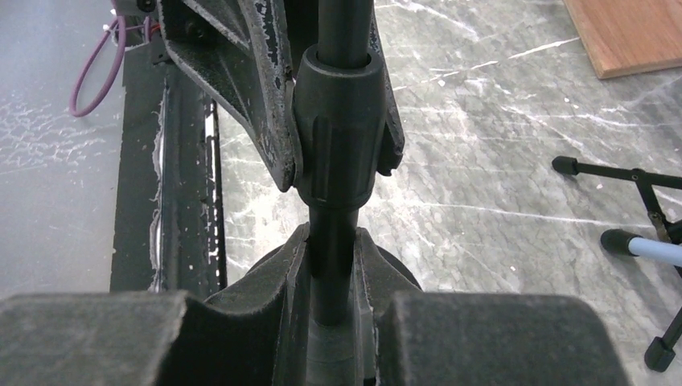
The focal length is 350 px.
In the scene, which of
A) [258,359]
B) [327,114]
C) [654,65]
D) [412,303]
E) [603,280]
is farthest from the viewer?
[654,65]

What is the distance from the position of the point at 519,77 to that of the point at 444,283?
22.8 centimetres

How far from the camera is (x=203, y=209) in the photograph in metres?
0.36

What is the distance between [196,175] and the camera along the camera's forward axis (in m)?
0.38

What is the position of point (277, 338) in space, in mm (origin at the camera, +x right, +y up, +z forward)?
(-13, -28, 66)

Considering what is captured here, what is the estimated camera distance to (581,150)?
0.32 metres

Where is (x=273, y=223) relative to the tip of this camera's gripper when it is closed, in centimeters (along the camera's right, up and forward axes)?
(-6.8, -1.3, 19.5)

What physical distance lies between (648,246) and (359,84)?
0.27 meters

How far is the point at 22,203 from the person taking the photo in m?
0.41

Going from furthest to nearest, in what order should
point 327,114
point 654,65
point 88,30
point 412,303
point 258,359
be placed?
point 88,30, point 654,65, point 327,114, point 258,359, point 412,303

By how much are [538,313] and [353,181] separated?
70mm

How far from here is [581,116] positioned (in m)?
0.33

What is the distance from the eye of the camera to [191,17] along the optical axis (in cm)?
11.7

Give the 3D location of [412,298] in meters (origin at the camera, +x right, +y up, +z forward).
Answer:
(0.006, -0.010, 0.034)

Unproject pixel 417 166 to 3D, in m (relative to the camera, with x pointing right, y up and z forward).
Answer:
(0.069, 0.025, 0.341)

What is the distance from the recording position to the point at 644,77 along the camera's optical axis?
0.34 metres

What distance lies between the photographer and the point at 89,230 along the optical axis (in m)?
0.38

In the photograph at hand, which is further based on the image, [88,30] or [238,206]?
[88,30]

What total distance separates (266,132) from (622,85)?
385mm

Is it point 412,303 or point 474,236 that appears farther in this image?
point 474,236

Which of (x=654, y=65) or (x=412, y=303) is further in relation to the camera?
(x=654, y=65)

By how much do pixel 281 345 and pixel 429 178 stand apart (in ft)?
0.93

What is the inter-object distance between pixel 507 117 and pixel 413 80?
0.10m

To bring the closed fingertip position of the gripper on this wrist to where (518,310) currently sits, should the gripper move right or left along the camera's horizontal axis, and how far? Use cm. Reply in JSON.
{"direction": "right", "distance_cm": 2.2}

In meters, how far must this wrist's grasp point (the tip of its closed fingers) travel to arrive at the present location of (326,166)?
0.06

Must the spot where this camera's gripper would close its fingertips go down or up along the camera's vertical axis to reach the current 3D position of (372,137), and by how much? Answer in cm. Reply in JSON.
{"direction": "up", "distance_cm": 3.3}

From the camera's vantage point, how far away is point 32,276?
369 millimetres
